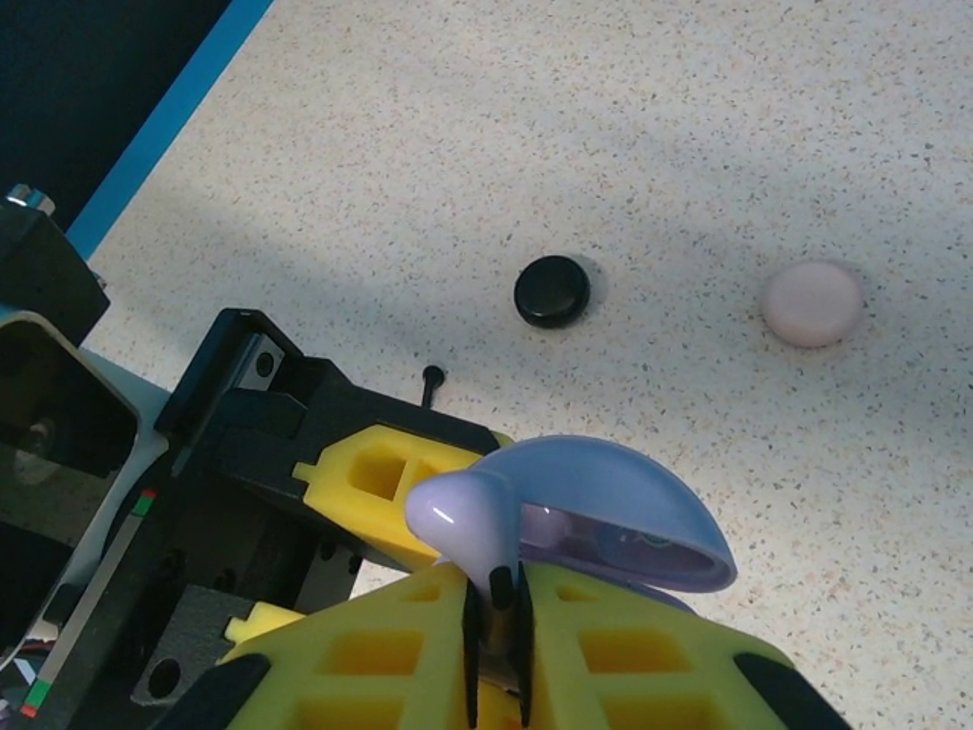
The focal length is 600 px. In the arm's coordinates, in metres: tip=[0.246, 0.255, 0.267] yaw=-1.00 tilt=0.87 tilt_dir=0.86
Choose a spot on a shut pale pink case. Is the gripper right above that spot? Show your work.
Shut pale pink case: at (812, 303)
Spot straight below the gripper: (497, 592)
Offset right in the picture ~ 0.104 m
Offset up in the picture ~ 0.147 m
Picture right, in the arm's axes = (cos(yaw), sin(yaw)) = (cos(-1.00), sin(-1.00)) = (0.540, -0.841)
Picture up, in the arm's axes = (-sin(yaw), cos(yaw)) = (0.841, 0.540)
Move = offset right * picture right + offset up * picture up = 0.104 * (0.540, -0.841) + 0.147 * (0.841, 0.540) = (0.180, -0.008) m
Target = tip + move = (0.246, 0.255) + (0.180, -0.008) = (0.426, 0.247) m
Length of the move = sqrt(0.180**2 + (-0.008)**2) = 0.180 m
Lined up (within 0.02 m)? 0.180 >= 0.02, so no
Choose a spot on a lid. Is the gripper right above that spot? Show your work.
Lid: at (616, 490)
Spot straight below the gripper: (497, 592)
Offset right in the picture ~ 0.019 m
Offset up in the picture ~ 0.015 m
Picture right, in the arm's axes = (cos(yaw), sin(yaw)) = (cos(-1.00), sin(-1.00)) = (0.540, -0.841)
Picture up, in the arm's axes = (-sin(yaw), cos(yaw)) = (0.841, 0.540)
Move = offset right * picture right + offset up * picture up = 0.019 * (0.540, -0.841) + 0.015 * (0.841, 0.540) = (0.023, -0.008) m
Target = tip + move = (0.246, 0.255) + (0.023, -0.008) = (0.269, 0.247) m
Length of the move = sqrt(0.023**2 + (-0.008)**2) = 0.024 m
Lined up (within 0.02 m)? 0.024 >= 0.02, so no
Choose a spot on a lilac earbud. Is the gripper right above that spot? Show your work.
Lilac earbud: at (461, 514)
Spot straight below the gripper: (497, 592)
Offset right in the picture ~ 0.001 m
Offset up in the picture ~ 0.010 m
Picture right, in the arm's axes = (cos(yaw), sin(yaw)) = (cos(-1.00), sin(-1.00)) = (0.540, -0.841)
Picture up, in the arm's axes = (-sin(yaw), cos(yaw)) = (0.841, 0.540)
Move = offset right * picture right + offset up * picture up = 0.001 * (0.540, -0.841) + 0.010 * (0.841, 0.540) = (0.009, 0.005) m
Target = tip + move = (0.246, 0.255) + (0.009, 0.005) = (0.255, 0.260) m
Length of the move = sqrt(0.009**2 + 0.005**2) = 0.010 m
Lined up (within 0.02 m)? 0.010 < 0.02, so yes
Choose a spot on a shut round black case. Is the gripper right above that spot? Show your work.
Shut round black case: at (551, 289)
Spot straight below the gripper: (497, 592)
Offset right in the picture ~ -0.040 m (measured in the arm's xy plane; from this camera angle, the point appears right of the landing spot)
Offset up in the picture ~ 0.182 m
Picture right, in the arm's axes = (cos(yaw), sin(yaw)) = (cos(-1.00), sin(-1.00)) = (0.540, -0.841)
Picture up, in the arm's axes = (-sin(yaw), cos(yaw)) = (0.841, 0.540)
Move = offset right * picture right + offset up * picture up = -0.040 * (0.540, -0.841) + 0.182 * (0.841, 0.540) = (0.131, 0.132) m
Target = tip + move = (0.246, 0.255) + (0.131, 0.132) = (0.377, 0.387) m
Length of the move = sqrt(0.131**2 + 0.132**2) = 0.186 m
Lined up (within 0.02 m)? 0.186 >= 0.02, so no
